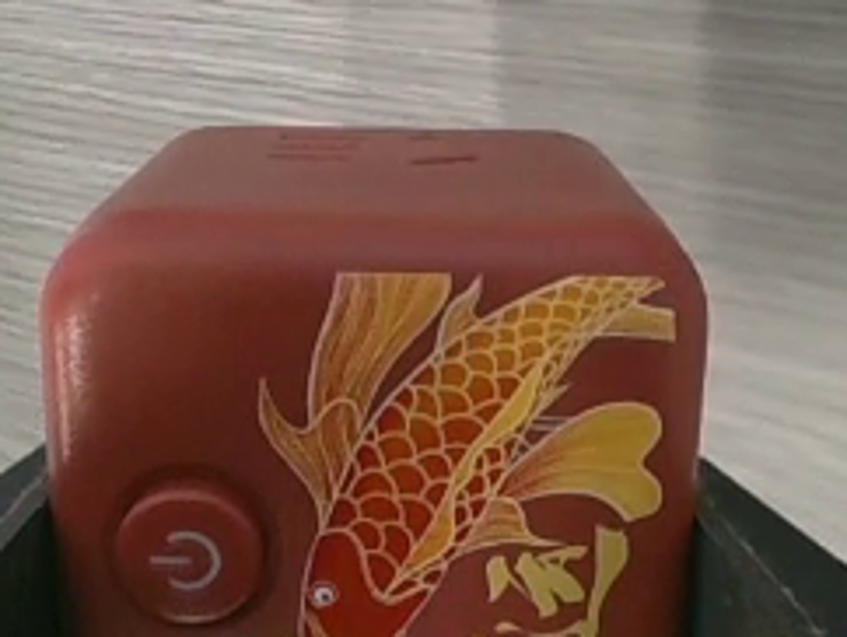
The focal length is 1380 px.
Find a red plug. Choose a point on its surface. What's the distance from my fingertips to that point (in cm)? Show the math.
Where the fingertips would meet: at (378, 486), depth ≈ 14.9 cm
Red plug: at (372, 376), depth ≈ 10.9 cm
Ahead = object depth - fingertip depth = 10.9 - 14.9 = -4.0 cm
Right of the fingertips ≈ 0.0 cm
Down from the fingertips ≈ -1.4 cm
Straight-line distance = sqrt(ahead^2 + right^2 + down^2) = sqrt((-4.0)^2 + 0.0^2 + (-1.4)^2) = 4.2 cm
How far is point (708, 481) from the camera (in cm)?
13.3
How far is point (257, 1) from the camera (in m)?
0.244
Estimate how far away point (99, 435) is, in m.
0.112
